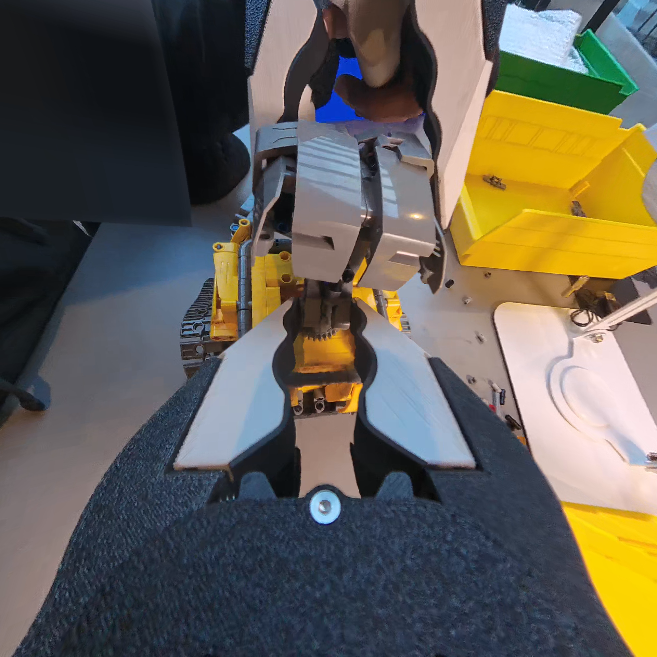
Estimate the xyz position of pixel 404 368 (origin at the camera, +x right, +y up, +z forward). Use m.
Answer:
(0.025, -0.013, 0.090)

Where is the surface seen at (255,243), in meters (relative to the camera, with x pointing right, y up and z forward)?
(-0.028, 0.033, 0.106)

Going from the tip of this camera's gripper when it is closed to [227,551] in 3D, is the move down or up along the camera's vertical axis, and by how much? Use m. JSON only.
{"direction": "down", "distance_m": 0.051}

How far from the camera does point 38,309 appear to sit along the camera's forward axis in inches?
8.79

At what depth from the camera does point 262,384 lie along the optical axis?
8.3 cm

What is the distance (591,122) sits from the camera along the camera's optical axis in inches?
15.15

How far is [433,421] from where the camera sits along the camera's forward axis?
0.238ft

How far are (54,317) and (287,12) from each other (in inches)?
10.98

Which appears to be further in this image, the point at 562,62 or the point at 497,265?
the point at 562,62

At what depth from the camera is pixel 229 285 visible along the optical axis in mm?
163

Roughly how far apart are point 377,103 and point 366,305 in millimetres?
137

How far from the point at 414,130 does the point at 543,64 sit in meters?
0.201

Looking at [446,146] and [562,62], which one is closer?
[446,146]

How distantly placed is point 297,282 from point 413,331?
180 mm

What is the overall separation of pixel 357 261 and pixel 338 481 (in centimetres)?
19.0

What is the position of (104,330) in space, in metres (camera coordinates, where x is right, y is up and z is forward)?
(-0.196, -0.001, 0.241)

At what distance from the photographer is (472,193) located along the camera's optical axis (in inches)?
16.52

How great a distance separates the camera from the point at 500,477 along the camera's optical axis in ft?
0.198

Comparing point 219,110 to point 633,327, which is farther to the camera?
point 633,327

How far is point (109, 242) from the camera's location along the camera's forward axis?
27.6 centimetres

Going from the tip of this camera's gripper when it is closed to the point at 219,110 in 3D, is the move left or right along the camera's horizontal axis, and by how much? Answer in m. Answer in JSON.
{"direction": "left", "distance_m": 0.101}

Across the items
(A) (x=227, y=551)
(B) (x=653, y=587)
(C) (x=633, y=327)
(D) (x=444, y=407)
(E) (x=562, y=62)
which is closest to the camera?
(A) (x=227, y=551)

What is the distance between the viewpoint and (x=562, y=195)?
0.462 metres

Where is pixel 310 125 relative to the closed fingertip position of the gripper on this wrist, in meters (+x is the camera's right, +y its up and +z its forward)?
(-0.007, 0.064, -0.046)

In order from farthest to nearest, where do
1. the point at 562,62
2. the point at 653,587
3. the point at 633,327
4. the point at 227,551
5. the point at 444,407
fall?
the point at 562,62, the point at 633,327, the point at 653,587, the point at 444,407, the point at 227,551

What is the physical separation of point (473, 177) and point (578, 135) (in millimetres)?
143

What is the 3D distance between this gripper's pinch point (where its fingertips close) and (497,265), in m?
0.301
